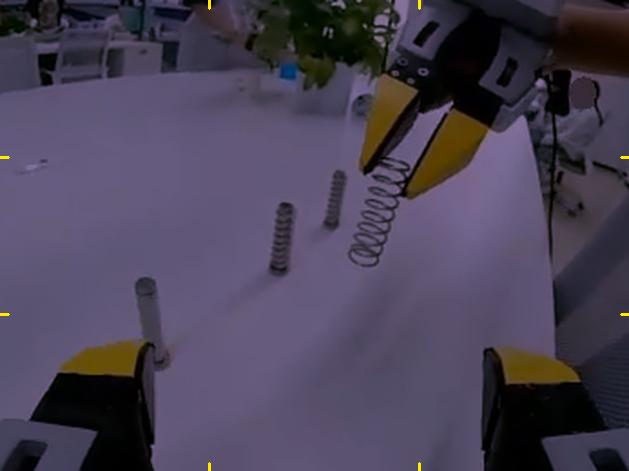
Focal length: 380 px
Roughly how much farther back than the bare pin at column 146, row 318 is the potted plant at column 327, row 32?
59 cm
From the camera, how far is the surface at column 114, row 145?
50 cm
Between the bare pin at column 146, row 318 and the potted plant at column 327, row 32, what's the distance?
78 cm
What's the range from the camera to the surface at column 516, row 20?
17 cm
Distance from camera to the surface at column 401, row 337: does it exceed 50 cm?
no
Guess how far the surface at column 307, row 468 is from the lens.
16 cm
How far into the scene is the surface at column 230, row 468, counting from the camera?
16 cm
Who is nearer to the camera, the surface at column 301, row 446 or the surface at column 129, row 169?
the surface at column 301, row 446
